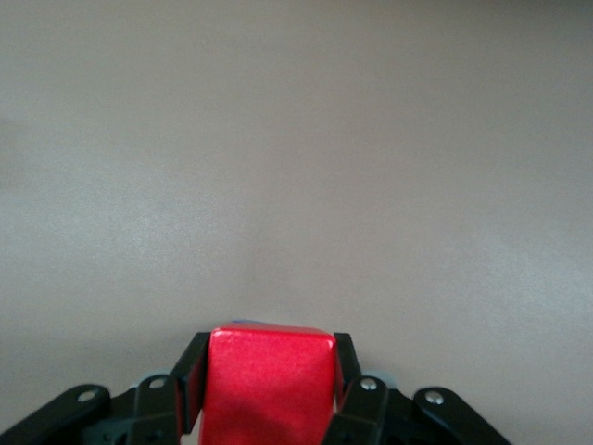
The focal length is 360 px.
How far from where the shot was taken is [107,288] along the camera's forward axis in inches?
9.33

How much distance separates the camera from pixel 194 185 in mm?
255

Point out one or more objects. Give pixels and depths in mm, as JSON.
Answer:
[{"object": "cube", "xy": [267, 384], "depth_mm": 139}]

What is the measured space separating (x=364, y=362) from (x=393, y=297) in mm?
47

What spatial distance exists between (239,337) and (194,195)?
140 millimetres

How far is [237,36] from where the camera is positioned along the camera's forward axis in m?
0.285

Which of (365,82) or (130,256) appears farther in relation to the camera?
(365,82)

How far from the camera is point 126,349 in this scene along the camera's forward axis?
22.9 cm

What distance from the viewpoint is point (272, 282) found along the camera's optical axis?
241 mm

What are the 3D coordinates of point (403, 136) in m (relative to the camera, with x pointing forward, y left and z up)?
(0.269, -0.079, 0.066)

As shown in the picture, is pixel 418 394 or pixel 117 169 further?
pixel 117 169

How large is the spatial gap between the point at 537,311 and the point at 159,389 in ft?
0.801

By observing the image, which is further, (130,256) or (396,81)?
(396,81)

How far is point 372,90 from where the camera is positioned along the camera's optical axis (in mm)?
277

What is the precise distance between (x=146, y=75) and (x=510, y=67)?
289 mm

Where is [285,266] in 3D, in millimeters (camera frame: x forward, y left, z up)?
(244, 9, -29)

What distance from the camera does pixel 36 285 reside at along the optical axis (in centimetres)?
23.6

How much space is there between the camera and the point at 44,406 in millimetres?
103
